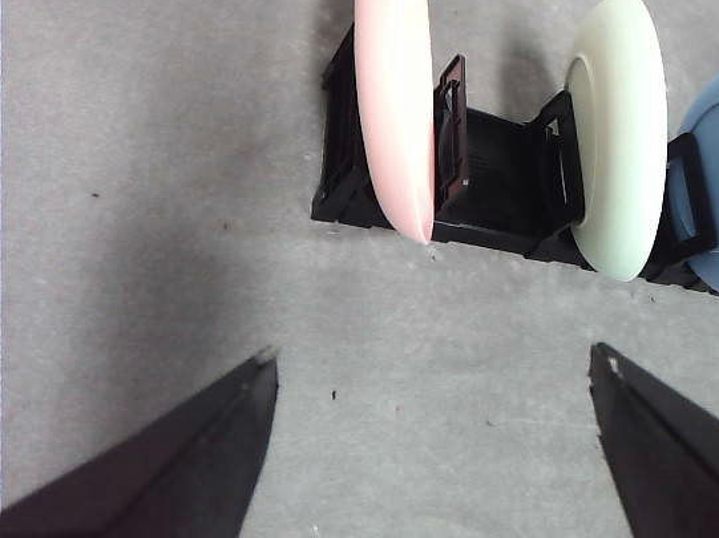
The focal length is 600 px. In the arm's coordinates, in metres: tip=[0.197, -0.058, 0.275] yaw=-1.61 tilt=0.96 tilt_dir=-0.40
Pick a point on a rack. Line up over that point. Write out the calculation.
Rack: pixel (497, 186)
Where the gripper would land: (221, 486)
Offset right in the image: about 0.171 m
Offset up in the image: about 0.224 m
Image right, in the arm's axes = (cos(yaw), sin(yaw)) = (cos(-1.61), sin(-1.61)) = (-0.039, -0.999)
Image up, in the arm's axes = (-sin(yaw), cos(yaw)) = (0.999, -0.039)
Move = offset right * image right + offset up * image up = 0.171 * (-0.039, -0.999) + 0.224 * (0.999, -0.039) = (0.217, -0.180) m
Target = tip + move = (0.197, -0.058) + (0.217, -0.180) = (0.414, -0.238) m
Distance to move = sqrt(0.217^2 + (-0.180)^2) = 0.282 m
Already lined up (within 0.02 m)? 0.282 >= 0.02, so no
